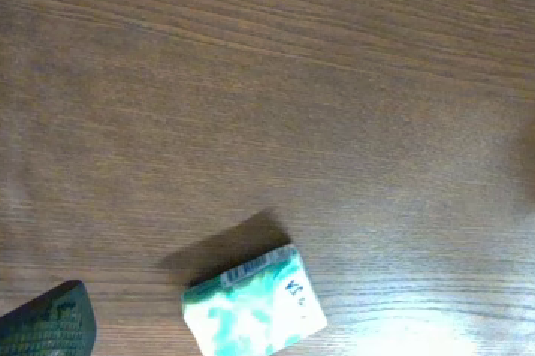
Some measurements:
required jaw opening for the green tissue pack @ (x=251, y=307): 7.2 centimeters
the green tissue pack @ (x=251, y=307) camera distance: 28.2 centimeters
